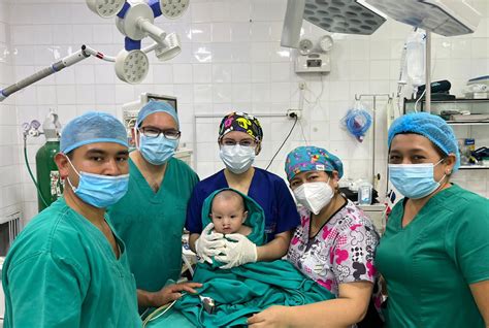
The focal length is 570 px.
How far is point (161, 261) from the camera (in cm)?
227.7
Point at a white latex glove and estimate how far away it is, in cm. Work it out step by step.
Position in the image: (209, 243)
Endpoints: (202, 261), (213, 224)
Size in pixels = sqrt((213 - 202)**2 + (261 - 224)**2) = 39 px
Actual size ~ 14.1 cm
Distance = focal length * actual size / size in pixels = 570 * 14.1 / 39 = 206.1 cm
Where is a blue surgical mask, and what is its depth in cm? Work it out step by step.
Position in the image: (100, 188)
Endpoints: (68, 183), (126, 191)
Size in pixels = sqrt((126 - 68)**2 + (191 - 183)**2) = 59 px
Actual size ~ 17.8 cm
Distance = focal length * actual size / size in pixels = 570 * 17.8 / 59 = 172.0 cm
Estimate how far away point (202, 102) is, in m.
3.99
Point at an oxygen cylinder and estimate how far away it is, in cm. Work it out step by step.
Position in the image: (49, 163)
Endpoints: (43, 208), (52, 110)
Size in pixels = sqrt((52 - 43)**2 + (208 - 110)**2) = 98 px
Actual size ~ 55.7 cm
Distance = focal length * actual size / size in pixels = 570 * 55.7 / 98 = 324.0 cm
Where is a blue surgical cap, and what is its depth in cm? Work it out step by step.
Position in the image: (427, 131)
Endpoints: (395, 120), (457, 144)
Size in pixels = sqrt((457 - 395)**2 + (144 - 120)**2) = 66 px
Actual size ~ 21.8 cm
Distance = focal length * actual size / size in pixels = 570 * 21.8 / 66 = 188.3 cm
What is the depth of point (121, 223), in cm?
220.3
